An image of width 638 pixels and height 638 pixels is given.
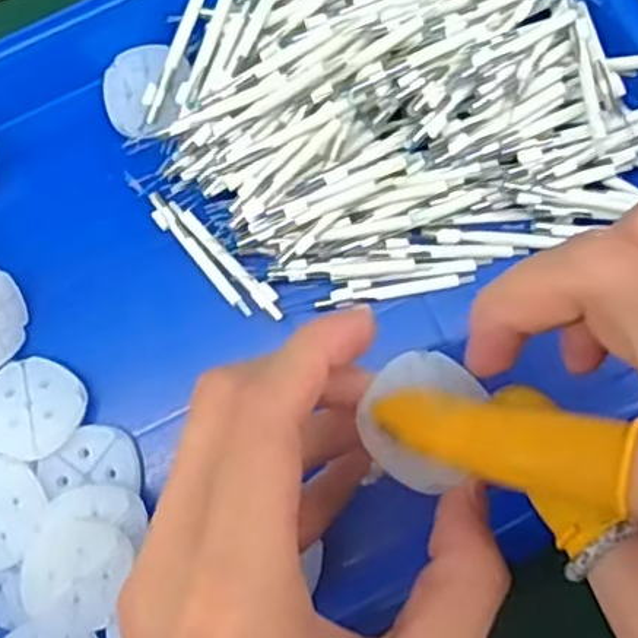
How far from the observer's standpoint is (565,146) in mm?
307

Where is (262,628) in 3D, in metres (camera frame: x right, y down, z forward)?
(-0.012, 0.064, 0.177)

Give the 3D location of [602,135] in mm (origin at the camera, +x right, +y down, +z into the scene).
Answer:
(101, -66, 294)

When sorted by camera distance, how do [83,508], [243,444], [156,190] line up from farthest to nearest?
[156,190]
[83,508]
[243,444]

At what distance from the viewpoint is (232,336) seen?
31.1 centimetres

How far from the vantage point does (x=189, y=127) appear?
0.302m

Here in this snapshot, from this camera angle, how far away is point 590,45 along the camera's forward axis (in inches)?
11.90

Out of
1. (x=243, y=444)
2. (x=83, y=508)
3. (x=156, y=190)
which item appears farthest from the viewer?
(x=156, y=190)

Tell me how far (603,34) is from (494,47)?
5.3 cm

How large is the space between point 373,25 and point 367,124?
3.5 centimetres

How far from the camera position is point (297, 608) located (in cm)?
18.2

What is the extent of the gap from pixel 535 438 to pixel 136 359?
0.171 meters

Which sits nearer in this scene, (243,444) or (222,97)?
(243,444)

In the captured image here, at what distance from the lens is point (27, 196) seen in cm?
31.9

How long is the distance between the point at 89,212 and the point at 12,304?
0.046 m

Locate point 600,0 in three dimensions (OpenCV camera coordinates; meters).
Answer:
(0.108, -0.122, 0.312)

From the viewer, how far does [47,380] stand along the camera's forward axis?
0.974 feet

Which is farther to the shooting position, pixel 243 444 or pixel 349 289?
pixel 349 289

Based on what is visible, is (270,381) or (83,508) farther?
(83,508)

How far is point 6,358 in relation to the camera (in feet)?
0.973

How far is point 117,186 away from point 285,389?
160 mm

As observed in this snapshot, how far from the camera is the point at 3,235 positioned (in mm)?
318

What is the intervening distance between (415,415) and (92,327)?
155mm
